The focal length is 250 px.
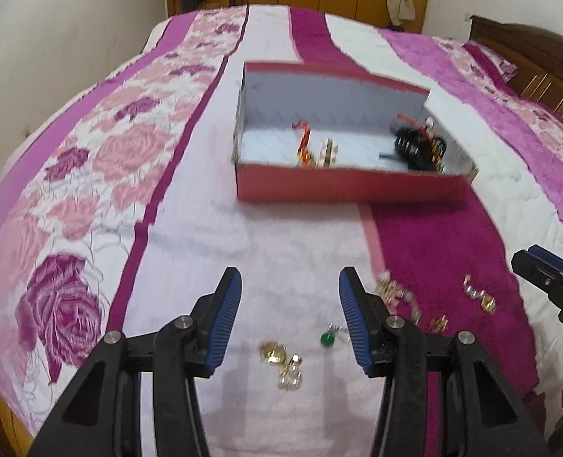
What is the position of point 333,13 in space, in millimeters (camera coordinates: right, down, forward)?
(512, -2128, 1738)

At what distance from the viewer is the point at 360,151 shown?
28.9 cm

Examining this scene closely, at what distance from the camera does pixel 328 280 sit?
18.5 cm

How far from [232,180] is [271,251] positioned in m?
0.090

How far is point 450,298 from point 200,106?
40.1 cm

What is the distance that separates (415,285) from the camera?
0.592ft

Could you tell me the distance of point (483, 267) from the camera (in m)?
0.190

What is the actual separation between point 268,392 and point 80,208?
259 millimetres

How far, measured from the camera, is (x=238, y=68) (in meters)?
0.480

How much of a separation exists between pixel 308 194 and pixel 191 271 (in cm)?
11.9

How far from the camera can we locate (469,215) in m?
0.234

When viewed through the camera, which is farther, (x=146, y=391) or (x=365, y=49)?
(x=365, y=49)

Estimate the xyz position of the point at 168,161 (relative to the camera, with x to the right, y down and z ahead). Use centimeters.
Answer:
(-13.1, -7.5, 25.8)

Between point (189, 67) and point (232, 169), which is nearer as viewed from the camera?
point (232, 169)

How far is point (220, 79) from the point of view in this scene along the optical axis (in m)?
0.421

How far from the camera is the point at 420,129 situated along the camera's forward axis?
257 millimetres

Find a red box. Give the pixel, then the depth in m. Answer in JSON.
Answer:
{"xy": [352, 188], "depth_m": 0.214}

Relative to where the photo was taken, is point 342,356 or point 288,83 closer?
point 342,356
